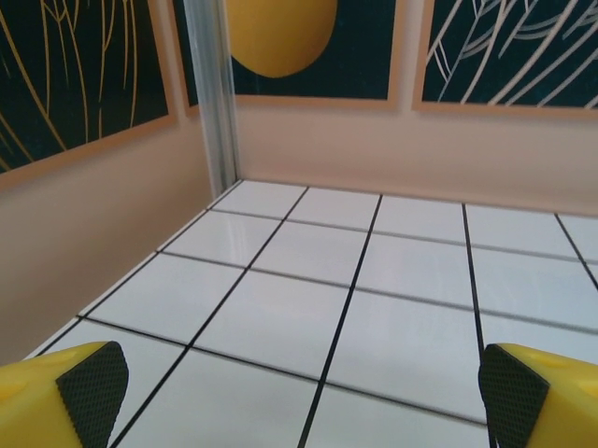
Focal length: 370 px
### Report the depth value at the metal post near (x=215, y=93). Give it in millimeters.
Maybe 509 mm.

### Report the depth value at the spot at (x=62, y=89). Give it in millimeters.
Maybe 316 mm.

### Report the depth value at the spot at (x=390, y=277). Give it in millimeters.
Maybe 331 mm.

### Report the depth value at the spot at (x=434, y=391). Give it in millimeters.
Maybe 229 mm.

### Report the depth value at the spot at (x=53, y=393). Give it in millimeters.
Maybe 67 mm.

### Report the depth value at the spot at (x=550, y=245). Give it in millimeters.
Maybe 369 mm.

